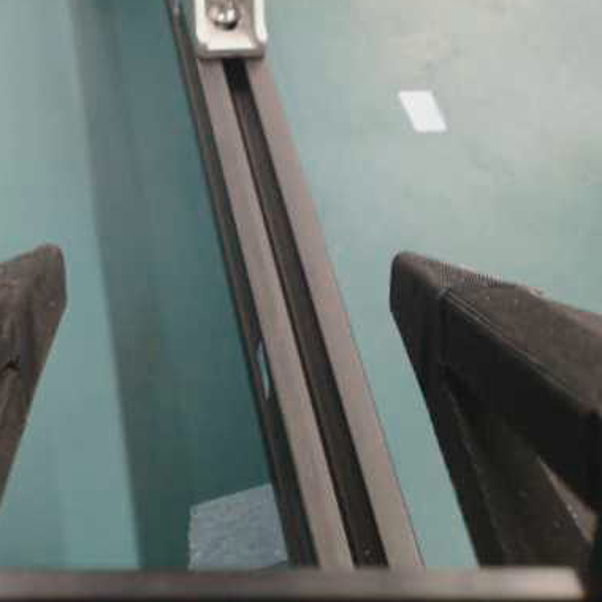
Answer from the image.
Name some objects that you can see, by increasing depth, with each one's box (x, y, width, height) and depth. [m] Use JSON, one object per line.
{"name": "gray tape piece", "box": [189, 485, 98, 84], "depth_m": 0.217}
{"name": "white paper piece", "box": [399, 90, 48, 43], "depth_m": 0.319}

